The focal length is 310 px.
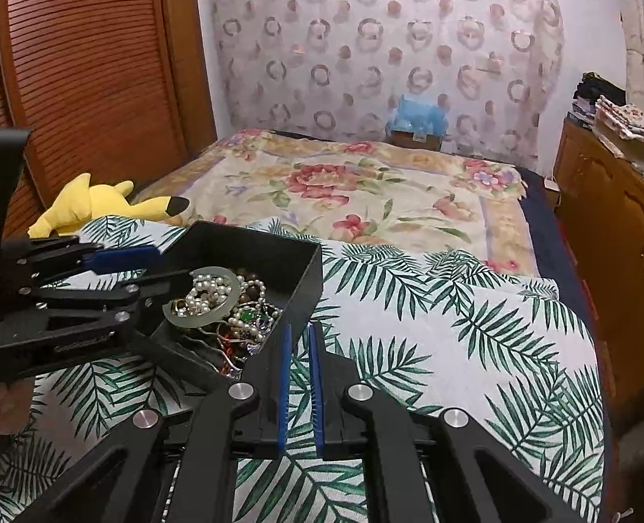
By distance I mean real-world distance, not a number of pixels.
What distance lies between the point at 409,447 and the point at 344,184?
103.7cm

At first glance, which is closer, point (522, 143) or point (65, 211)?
point (65, 211)

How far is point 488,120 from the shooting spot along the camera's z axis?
5.116ft

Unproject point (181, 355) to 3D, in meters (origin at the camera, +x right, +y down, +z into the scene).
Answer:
(-0.084, 0.058, 0.167)

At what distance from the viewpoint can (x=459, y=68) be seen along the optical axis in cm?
145.2

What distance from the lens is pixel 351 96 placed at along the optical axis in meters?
1.79

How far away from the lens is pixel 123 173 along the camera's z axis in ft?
3.18

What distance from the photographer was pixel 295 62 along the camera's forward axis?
1.72m

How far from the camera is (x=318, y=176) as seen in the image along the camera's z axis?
110.1 centimetres

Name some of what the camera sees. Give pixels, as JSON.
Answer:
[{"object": "slatted wooden wardrobe", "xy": [52, 70]}, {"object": "box", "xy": [301, 279]}, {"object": "bangle", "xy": [229, 280]}]

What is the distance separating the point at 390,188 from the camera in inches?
40.11

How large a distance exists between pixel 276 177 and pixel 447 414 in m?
1.12

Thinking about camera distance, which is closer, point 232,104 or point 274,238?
point 274,238

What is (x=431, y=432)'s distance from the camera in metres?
0.07

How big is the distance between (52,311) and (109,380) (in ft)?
0.49

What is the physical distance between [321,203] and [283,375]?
886 millimetres

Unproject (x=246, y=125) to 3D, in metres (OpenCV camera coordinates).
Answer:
(-0.566, -1.047, 2.149)

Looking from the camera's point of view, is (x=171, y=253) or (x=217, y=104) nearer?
(x=171, y=253)
